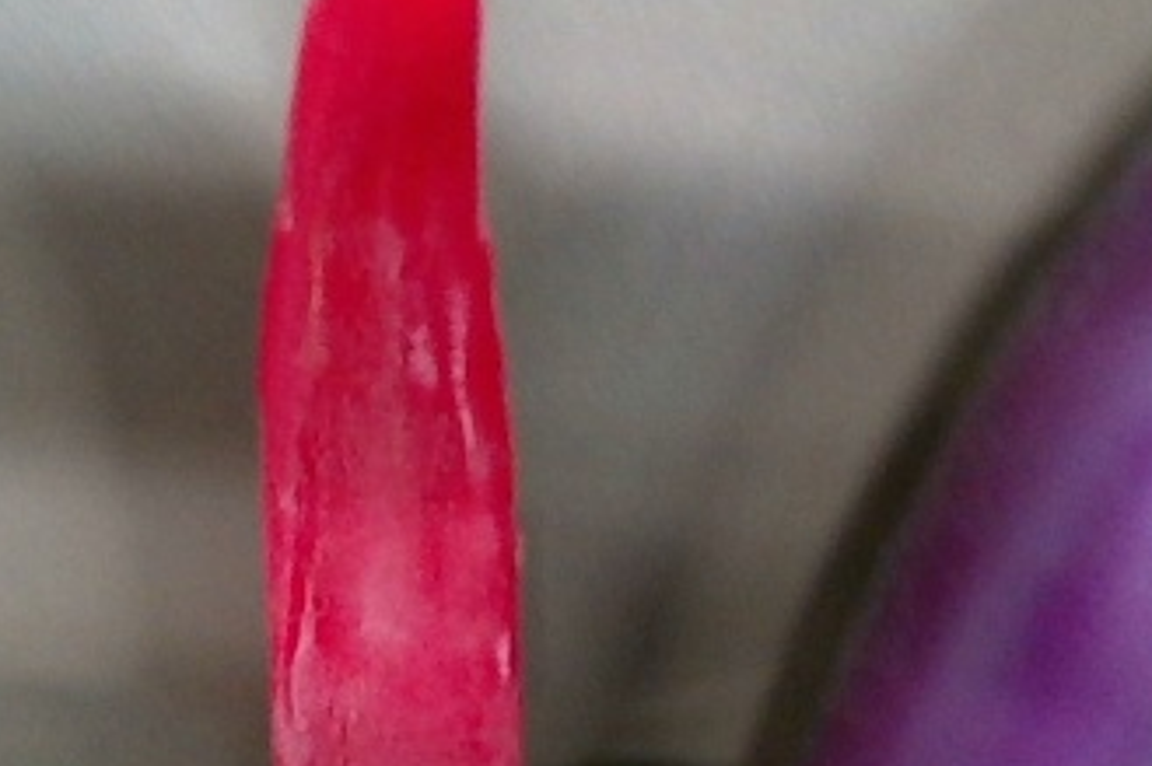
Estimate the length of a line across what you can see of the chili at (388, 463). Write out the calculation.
Actual size ≈ 2.3 cm
Opposite edges: (264, 465), (516, 462)
Size in pixels = √((516 − 264)² + (465 − 462)²) = 252 px
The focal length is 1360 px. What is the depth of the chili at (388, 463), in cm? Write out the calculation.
Distance = focal length × actual size / size in pixels = 1360 × 2.3 / 252 = 12.4 cm
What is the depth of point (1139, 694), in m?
0.130
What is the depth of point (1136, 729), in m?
0.131
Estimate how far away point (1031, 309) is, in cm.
14.9
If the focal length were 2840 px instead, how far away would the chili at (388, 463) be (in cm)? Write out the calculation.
Distance = focal length × actual size / size in pixels = 2840 × 2.3 / 252 = 25.9 cm
